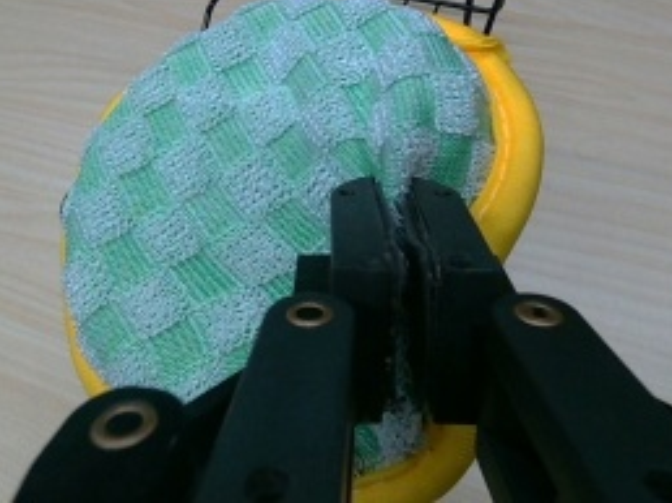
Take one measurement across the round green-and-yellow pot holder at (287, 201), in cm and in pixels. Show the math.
Physical span ≈ 12.7 cm
Edges: (63, 258), (506, 55)
Span in the image = √((506 − 63)² + (258 − 55)²) = 487 px
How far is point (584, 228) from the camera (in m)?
0.264
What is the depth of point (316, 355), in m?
0.064
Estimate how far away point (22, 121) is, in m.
0.342
